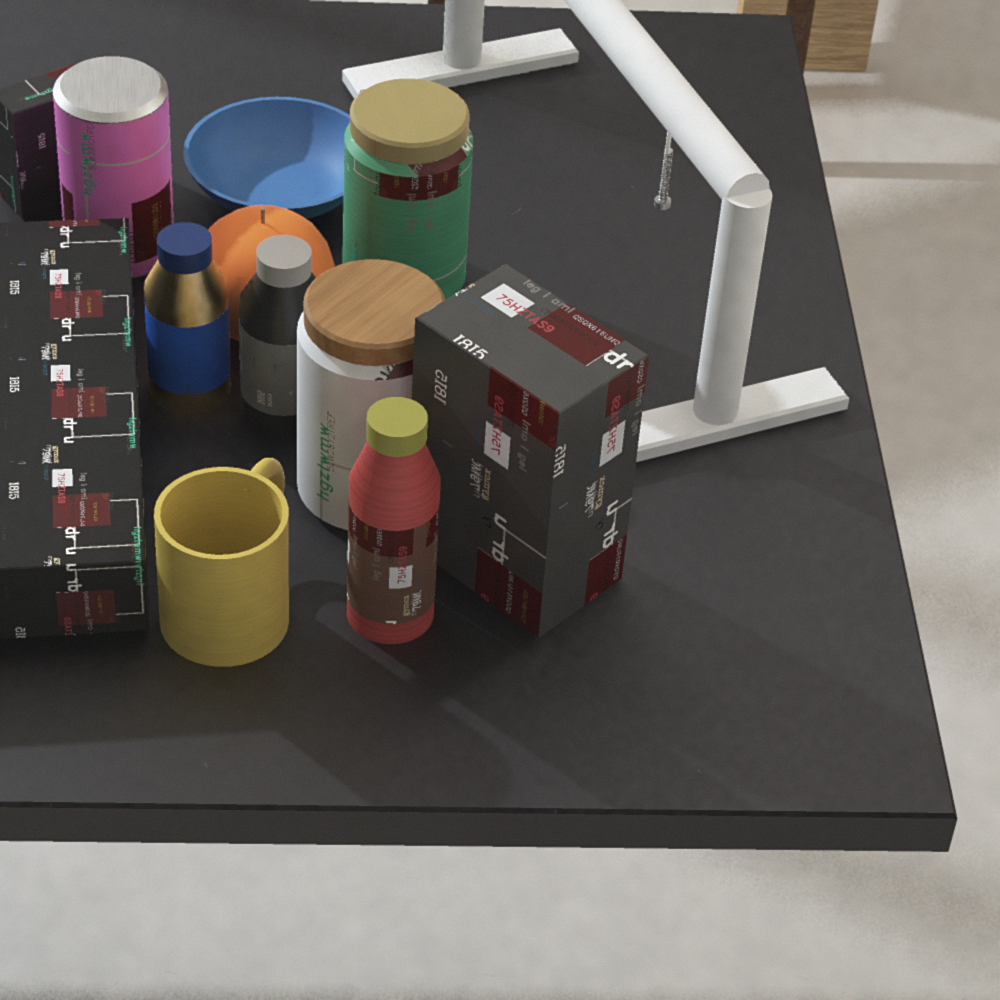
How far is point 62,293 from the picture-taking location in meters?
1.44

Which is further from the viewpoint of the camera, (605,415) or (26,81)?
(26,81)

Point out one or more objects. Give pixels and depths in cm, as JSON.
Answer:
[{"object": "box", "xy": [529, 444], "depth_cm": 125.8}, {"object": "bottle", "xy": [273, 333], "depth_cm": 139.1}]

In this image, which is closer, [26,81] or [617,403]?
[617,403]

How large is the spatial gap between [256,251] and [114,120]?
0.14m

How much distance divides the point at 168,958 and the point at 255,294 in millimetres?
732

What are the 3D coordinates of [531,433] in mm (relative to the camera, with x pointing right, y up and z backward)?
(16, 33, -1252)

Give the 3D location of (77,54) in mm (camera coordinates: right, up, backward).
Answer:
(-284, 300, -1710)

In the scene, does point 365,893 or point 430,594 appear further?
point 365,893

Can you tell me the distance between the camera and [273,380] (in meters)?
1.41

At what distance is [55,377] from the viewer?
4.559 feet

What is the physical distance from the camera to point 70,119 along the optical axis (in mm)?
1458

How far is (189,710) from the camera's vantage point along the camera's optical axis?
128.6cm

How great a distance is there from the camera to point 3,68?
169.3 centimetres

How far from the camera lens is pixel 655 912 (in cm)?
200.2

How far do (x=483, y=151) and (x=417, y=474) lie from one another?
450 mm

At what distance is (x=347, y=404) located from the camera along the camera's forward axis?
1.32m

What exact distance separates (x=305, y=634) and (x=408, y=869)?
726 millimetres
